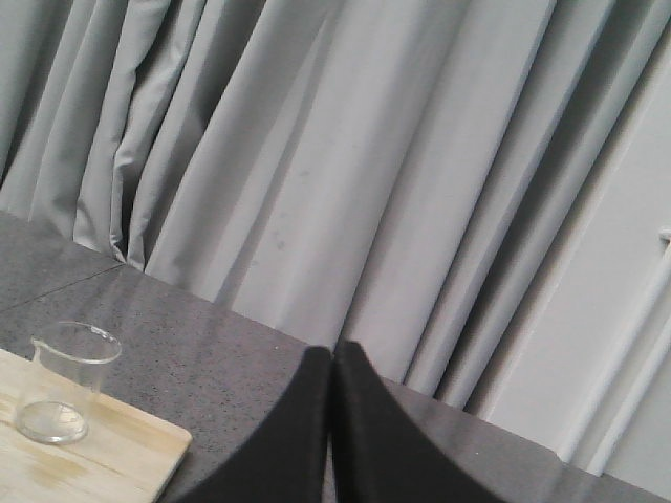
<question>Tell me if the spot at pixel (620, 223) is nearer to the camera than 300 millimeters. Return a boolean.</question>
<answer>false</answer>
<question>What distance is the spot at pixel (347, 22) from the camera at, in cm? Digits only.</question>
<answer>73.5</answer>
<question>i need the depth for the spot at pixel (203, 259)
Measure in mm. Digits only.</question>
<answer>754</answer>
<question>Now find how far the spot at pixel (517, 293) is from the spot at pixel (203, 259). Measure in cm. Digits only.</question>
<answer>45.6</answer>
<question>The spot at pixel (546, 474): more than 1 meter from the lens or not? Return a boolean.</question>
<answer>false</answer>
